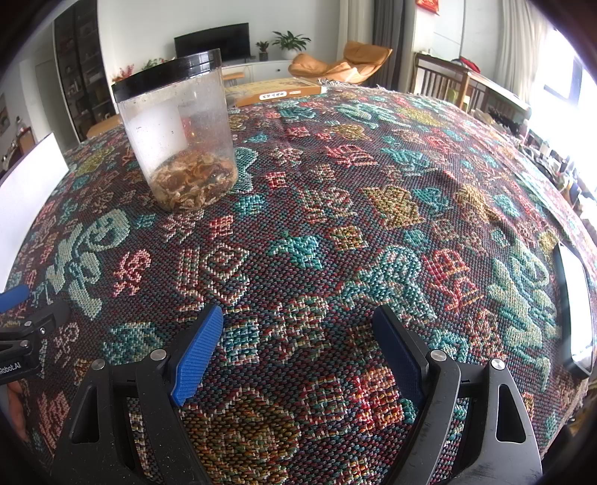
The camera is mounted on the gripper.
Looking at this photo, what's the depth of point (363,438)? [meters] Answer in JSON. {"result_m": 0.080}
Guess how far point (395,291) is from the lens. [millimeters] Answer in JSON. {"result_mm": 132}
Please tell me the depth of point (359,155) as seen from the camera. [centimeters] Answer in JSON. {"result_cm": 23.2}
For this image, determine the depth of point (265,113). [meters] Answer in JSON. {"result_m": 0.328}
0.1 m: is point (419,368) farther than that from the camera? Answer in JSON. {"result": false}
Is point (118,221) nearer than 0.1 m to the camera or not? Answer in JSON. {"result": false}
